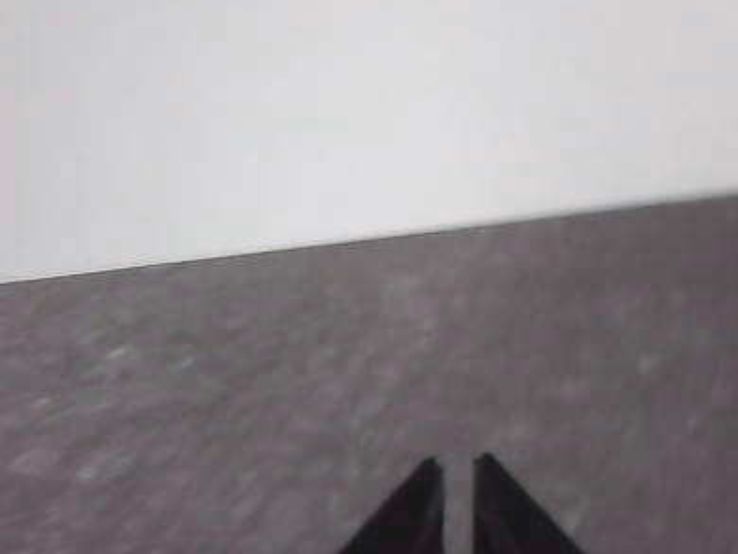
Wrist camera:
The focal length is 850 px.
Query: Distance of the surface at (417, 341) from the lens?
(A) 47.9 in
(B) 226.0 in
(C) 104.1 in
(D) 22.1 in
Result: D
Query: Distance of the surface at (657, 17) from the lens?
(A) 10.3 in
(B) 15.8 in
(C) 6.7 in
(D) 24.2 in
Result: D
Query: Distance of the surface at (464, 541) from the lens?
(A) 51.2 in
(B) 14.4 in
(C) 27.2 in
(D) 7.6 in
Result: B
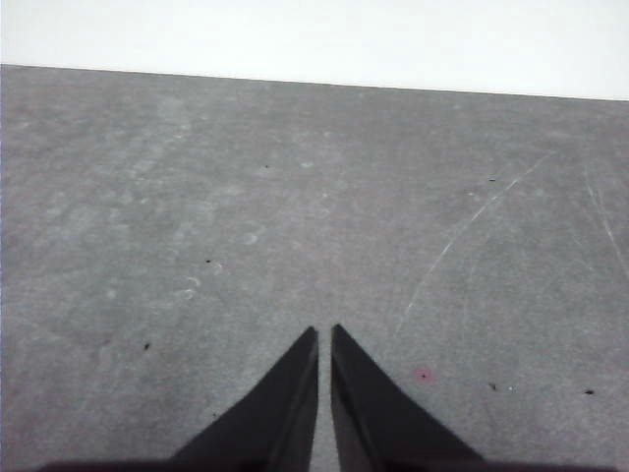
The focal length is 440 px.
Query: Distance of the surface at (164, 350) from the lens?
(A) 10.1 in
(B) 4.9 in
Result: A
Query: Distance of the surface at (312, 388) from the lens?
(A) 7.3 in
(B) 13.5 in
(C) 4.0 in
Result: C
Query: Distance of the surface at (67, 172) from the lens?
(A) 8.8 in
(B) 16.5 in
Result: B
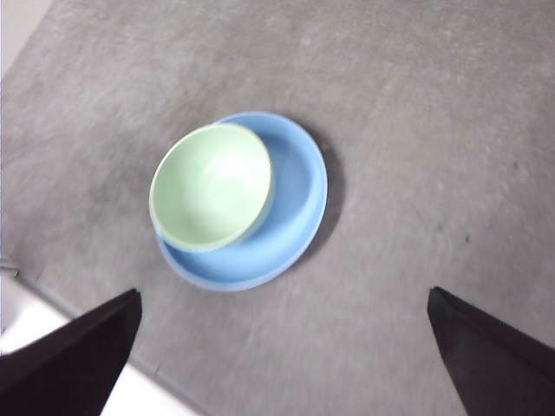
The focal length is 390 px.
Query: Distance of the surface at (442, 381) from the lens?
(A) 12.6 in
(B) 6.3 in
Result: A
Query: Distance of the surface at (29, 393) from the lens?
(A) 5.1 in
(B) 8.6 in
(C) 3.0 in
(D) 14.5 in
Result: C
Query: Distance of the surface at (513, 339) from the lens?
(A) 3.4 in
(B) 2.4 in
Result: A
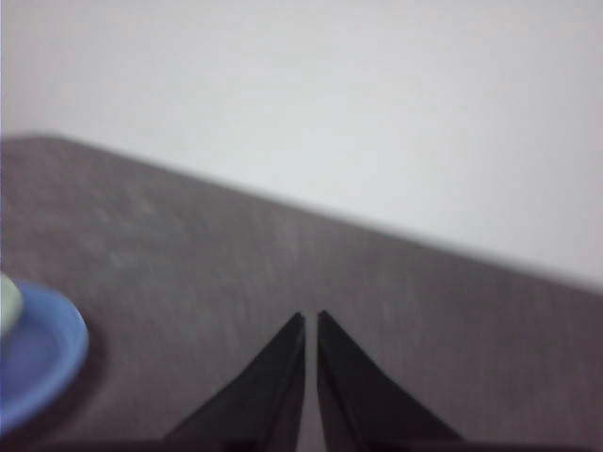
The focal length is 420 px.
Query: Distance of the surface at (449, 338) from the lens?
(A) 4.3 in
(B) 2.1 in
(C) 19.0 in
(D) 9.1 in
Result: C
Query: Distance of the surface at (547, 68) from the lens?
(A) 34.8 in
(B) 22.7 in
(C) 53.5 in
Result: B
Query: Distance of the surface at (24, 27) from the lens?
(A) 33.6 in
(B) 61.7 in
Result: A
